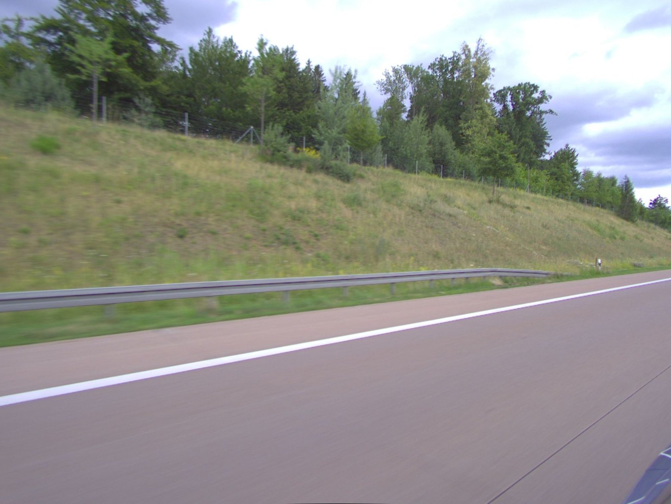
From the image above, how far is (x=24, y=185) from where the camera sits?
46.7 feet

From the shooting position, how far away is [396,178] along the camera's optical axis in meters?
37.8

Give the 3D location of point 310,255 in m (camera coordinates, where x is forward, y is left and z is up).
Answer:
(17.29, 1.05, -0.12)

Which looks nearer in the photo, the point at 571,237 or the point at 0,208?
the point at 0,208

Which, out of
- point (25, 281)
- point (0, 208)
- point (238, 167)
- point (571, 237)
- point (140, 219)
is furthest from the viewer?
point (571, 237)

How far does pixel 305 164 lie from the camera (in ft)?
95.8

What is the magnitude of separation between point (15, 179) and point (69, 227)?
317 centimetres

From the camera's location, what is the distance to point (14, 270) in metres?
10.5

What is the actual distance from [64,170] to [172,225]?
483cm

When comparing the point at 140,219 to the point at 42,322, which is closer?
the point at 42,322

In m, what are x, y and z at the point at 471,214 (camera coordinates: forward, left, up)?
(34.75, -11.40, 3.03)

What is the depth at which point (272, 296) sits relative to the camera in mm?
12181

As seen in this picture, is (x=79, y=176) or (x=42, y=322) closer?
(x=42, y=322)

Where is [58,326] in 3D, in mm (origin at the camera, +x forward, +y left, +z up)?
(7295, 4807, -1247)

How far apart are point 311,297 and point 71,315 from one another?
563cm

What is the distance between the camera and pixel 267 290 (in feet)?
32.8

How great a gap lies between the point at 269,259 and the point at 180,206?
4751 mm

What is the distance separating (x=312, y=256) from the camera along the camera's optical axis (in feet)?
57.2

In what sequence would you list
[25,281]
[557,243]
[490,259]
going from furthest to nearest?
1. [557,243]
2. [490,259]
3. [25,281]

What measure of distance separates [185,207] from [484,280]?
1253 cm

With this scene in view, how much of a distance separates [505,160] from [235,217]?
38383 mm

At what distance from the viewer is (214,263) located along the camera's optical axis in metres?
14.0

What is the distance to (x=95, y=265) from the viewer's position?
39.4 ft
